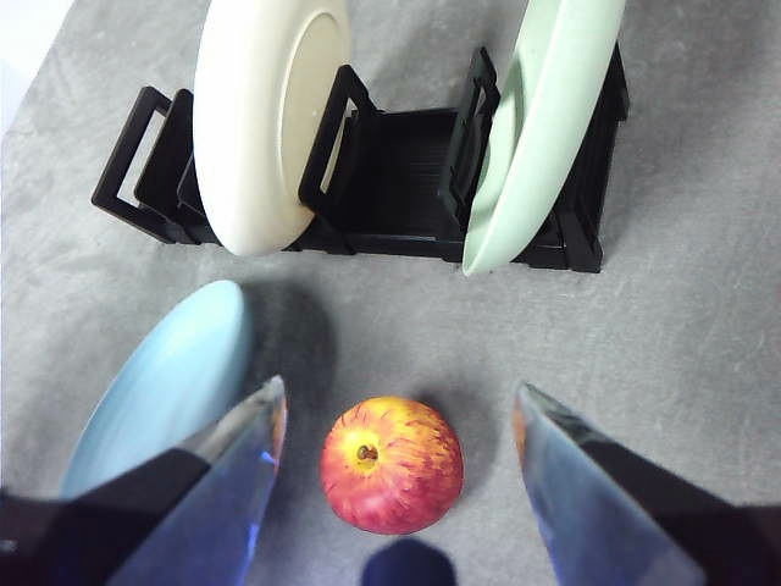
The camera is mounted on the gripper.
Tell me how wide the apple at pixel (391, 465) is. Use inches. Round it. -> The apple at pixel (391, 465): about 3in.
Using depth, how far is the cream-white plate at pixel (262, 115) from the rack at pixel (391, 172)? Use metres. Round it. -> Around 0.15m.
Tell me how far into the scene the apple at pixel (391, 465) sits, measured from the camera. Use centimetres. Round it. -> Approximately 27cm.
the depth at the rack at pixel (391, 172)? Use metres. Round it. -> Depth: 0.42m.
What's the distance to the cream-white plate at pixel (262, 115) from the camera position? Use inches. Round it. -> Close to 11in.
